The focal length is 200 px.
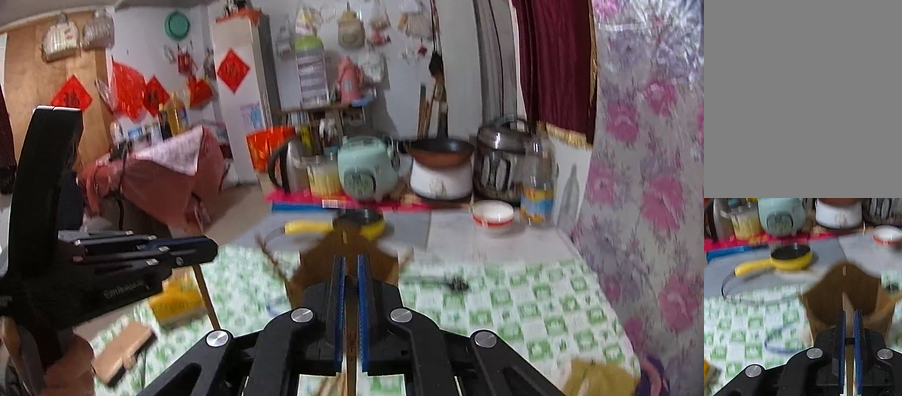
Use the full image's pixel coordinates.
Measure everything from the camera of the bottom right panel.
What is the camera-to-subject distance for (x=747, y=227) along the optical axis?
34.73 inches

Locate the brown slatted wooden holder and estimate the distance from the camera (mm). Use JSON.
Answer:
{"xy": [865, 291], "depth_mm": 346}

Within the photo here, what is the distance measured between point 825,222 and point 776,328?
573 millimetres

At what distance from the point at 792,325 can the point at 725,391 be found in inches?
16.27

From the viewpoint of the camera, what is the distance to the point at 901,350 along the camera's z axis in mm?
370

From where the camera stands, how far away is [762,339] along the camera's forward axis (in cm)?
45.7

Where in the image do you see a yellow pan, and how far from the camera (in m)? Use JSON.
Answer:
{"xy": [791, 257], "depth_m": 0.665}

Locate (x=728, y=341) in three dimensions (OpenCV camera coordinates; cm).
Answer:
(-18.8, 11.4, 45.8)

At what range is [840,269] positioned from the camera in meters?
0.31

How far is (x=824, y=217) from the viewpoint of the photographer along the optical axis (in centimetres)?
83.4

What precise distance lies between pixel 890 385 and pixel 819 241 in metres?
0.82

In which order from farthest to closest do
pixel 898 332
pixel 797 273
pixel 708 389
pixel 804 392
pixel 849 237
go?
pixel 849 237 > pixel 797 273 > pixel 898 332 > pixel 708 389 > pixel 804 392

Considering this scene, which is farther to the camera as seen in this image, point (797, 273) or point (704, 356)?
point (797, 273)

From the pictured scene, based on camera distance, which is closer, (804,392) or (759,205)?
(804,392)

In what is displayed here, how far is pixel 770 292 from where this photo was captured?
59.1cm

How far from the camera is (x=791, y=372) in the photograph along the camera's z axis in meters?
0.07

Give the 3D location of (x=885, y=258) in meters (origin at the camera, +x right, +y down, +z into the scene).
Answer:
(0.299, -0.136, 0.660)

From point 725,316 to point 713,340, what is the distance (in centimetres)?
8.7

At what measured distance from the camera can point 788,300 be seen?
1.799 ft
